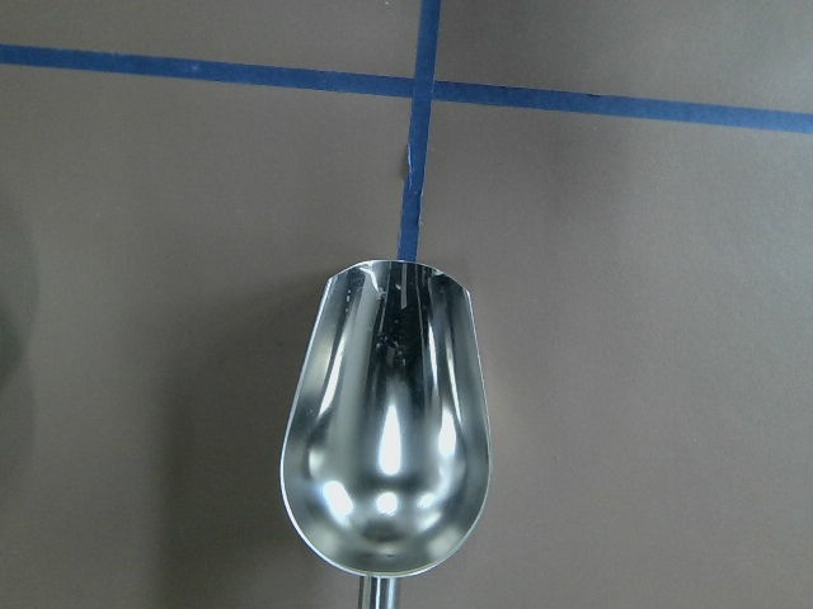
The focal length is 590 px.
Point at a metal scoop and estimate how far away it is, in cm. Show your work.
Position in the image: (385, 468)
Edges: (286, 434), (488, 434)
Size in the image = 488 - 286 = 202 px
Physical size ≈ 9.8 cm
Distance = focal length × physical size / size in the image = 590 × 9.8 / 202 = 28.6 cm
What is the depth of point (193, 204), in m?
0.308
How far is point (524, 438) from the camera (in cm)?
31.2
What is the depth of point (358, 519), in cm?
28.0
